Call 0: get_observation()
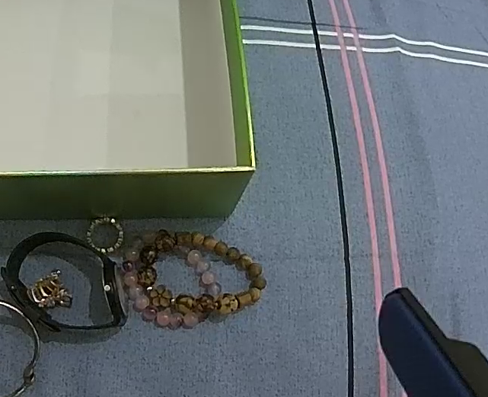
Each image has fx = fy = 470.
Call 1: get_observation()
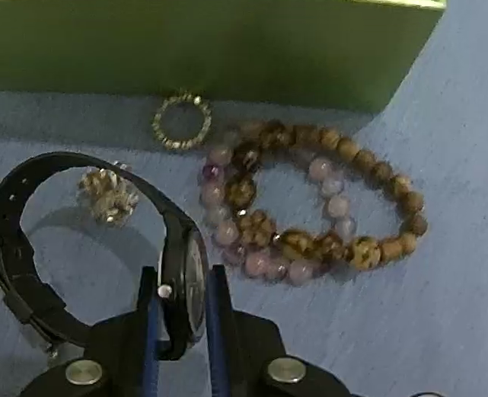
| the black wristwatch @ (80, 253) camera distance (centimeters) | 17.1 |
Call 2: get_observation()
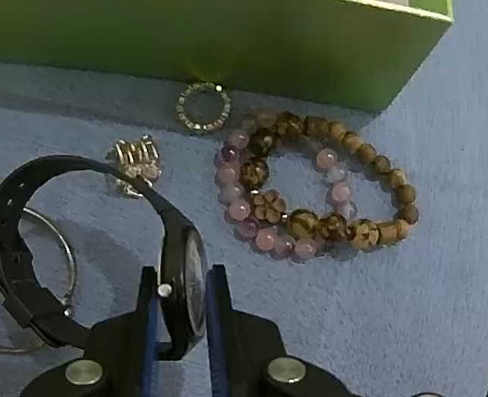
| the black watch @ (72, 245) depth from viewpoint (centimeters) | 18.0 |
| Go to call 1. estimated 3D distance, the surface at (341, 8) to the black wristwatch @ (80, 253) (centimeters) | 12.7 |
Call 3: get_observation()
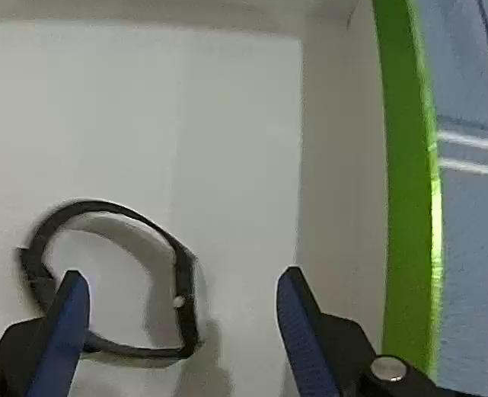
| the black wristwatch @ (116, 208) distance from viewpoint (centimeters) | 17.8 |
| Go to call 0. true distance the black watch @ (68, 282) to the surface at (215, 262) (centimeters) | 8.8 |
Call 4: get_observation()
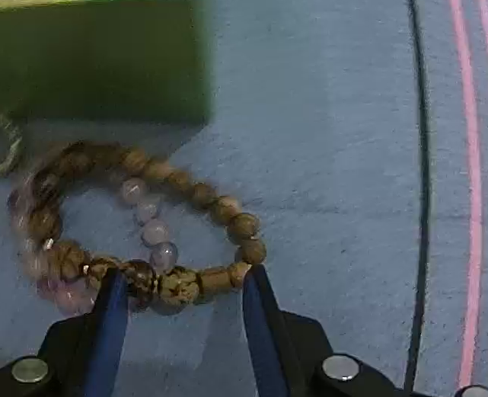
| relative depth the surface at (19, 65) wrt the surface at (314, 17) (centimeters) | -5.5 |
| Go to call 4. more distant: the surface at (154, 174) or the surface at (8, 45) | surface at (154, 174) |
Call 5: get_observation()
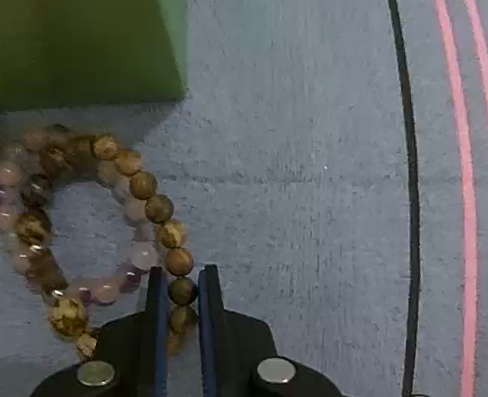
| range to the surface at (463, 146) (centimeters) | 15.0 |
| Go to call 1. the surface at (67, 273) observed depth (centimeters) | 17.0 |
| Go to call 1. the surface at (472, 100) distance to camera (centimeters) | 17.7 |
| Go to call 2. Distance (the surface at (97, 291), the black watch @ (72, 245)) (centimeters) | 2.1 |
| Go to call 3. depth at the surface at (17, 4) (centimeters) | 20.5 |
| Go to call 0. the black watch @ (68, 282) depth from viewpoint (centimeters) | 26.1 |
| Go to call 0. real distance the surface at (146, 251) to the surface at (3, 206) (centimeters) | 8.7 |
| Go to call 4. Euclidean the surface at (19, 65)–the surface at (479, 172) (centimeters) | 15.5 |
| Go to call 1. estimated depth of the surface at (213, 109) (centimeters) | 17.9 |
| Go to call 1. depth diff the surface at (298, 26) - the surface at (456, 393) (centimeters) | -3.3 |
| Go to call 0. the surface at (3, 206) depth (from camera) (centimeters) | 24.0 |
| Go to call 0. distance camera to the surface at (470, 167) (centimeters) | 34.1 |
